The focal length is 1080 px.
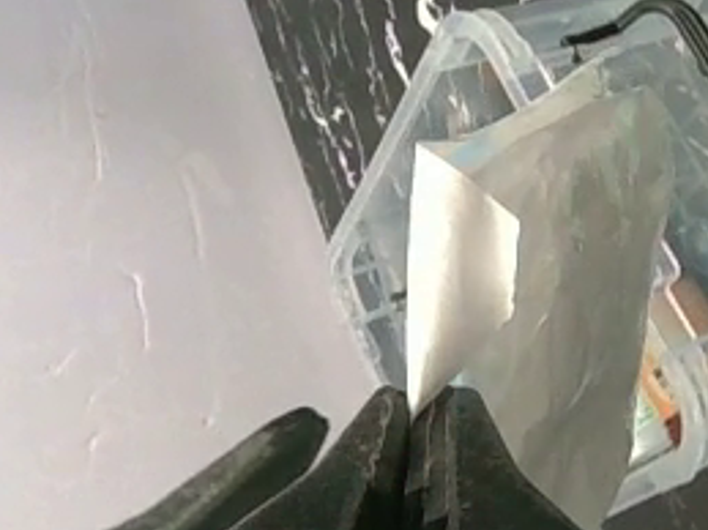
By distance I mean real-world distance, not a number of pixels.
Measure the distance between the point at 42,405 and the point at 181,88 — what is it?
0.257m

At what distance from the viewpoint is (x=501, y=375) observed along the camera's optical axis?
0.457 feet

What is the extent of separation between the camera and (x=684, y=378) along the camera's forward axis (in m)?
0.292

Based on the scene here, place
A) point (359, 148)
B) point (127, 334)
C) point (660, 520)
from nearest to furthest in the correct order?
point (660, 520)
point (359, 148)
point (127, 334)

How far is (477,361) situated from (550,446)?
2.2 cm

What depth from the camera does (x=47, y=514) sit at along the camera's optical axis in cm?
77.6

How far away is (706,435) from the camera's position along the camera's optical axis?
0.293 m

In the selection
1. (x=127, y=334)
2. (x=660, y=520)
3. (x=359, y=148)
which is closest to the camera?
(x=660, y=520)

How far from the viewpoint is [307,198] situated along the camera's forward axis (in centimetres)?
86.7

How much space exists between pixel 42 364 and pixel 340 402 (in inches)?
8.81

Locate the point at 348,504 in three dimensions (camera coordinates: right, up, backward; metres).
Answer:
(0.000, -0.022, -0.098)

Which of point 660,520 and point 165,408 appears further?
point 165,408

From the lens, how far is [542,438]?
147 mm

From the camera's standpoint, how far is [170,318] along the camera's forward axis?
32.28 inches

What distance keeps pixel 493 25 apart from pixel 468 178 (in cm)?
20.8

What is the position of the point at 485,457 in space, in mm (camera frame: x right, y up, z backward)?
(14, -20, -109)

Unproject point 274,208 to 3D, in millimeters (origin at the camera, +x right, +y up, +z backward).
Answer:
(-60, 43, -856)

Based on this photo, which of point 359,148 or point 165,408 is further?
point 165,408

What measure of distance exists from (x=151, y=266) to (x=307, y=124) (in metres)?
0.157

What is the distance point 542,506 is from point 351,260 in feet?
1.313

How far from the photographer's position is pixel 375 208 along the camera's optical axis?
1.489ft

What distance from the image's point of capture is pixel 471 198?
0.439 ft
